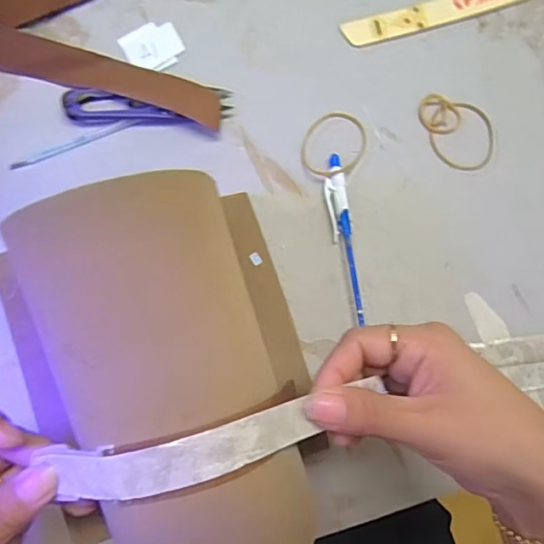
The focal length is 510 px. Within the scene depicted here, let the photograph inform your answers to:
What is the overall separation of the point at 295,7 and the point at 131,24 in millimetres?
107

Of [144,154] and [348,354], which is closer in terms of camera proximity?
[348,354]

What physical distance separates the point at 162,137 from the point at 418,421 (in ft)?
0.735

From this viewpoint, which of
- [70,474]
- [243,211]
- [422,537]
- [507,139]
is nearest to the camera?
[70,474]

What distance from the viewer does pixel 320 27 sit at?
1.112ft

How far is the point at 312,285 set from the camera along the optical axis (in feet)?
1.113

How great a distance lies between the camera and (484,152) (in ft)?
1.156

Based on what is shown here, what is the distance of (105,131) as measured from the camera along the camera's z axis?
32.1cm

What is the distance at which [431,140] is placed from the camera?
1.142ft

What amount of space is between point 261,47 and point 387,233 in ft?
0.487

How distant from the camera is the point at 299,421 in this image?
0.754 ft

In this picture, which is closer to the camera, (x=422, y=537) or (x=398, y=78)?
(x=398, y=78)

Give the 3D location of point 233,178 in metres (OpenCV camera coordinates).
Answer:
(-0.025, -0.061, 0.331)

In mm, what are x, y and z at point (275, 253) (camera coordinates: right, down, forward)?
(3, -12, 338)

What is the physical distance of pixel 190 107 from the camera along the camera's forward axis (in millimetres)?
320

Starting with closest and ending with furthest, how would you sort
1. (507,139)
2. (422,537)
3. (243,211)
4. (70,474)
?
1. (70,474)
2. (243,211)
3. (507,139)
4. (422,537)

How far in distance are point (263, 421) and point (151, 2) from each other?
0.888 feet

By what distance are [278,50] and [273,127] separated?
51 mm

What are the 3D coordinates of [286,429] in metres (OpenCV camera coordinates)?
(0.006, 0.070, 0.225)

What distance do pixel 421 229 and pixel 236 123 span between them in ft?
0.469

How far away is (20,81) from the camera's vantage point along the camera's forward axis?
12.45 inches

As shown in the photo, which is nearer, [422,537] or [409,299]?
[409,299]

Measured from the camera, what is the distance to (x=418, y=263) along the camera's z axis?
1.139 feet
